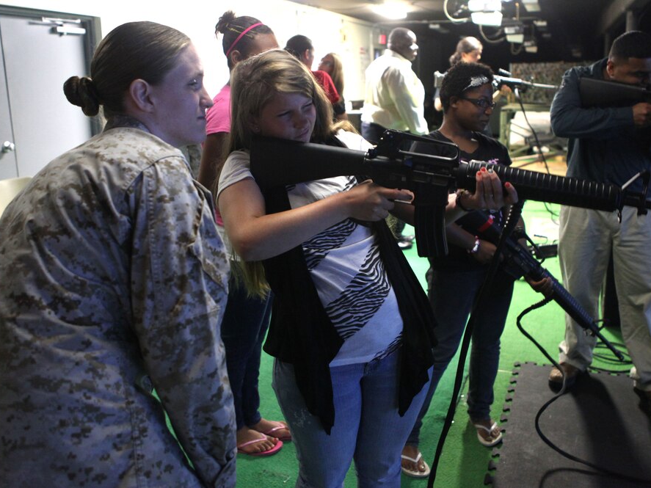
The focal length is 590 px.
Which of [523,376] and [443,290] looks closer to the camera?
[443,290]

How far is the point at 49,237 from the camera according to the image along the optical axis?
2.89ft

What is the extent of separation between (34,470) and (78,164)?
46 centimetres

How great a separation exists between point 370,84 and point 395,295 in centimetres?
364

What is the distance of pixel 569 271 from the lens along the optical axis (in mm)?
2692

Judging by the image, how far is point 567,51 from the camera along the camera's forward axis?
14502 millimetres

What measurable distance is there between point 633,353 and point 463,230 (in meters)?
1.22

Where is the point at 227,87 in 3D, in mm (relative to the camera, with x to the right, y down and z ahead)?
(-336, -539, 2059)

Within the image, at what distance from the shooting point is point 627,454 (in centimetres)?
222

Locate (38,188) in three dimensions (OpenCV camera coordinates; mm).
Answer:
(-435, -85, 913)

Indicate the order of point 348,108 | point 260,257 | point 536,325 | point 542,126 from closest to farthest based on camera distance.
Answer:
1. point 260,257
2. point 536,325
3. point 348,108
4. point 542,126

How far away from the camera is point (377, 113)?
469cm

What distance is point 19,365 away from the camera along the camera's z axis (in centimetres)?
87

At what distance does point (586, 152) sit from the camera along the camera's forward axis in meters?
2.56

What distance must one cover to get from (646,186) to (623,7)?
5409 millimetres

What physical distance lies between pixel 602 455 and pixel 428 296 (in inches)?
34.8

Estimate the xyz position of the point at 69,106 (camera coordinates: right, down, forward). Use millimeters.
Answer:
(-2333, -1258, 5482)

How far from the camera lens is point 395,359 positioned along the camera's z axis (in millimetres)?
1357

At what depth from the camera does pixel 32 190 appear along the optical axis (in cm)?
92

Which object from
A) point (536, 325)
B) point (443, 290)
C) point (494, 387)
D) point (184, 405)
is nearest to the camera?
point (184, 405)

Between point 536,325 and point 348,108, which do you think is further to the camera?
point 348,108

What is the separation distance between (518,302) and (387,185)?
2961mm

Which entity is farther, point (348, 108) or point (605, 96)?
point (348, 108)
